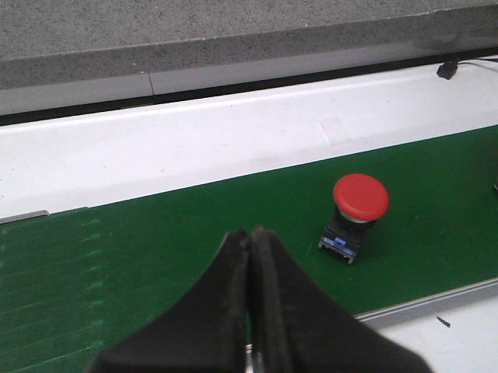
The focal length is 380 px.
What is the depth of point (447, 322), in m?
0.352
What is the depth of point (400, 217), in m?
0.337
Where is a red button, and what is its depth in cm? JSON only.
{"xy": [362, 197], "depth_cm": 25.3}
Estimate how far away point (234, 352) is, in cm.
6.2
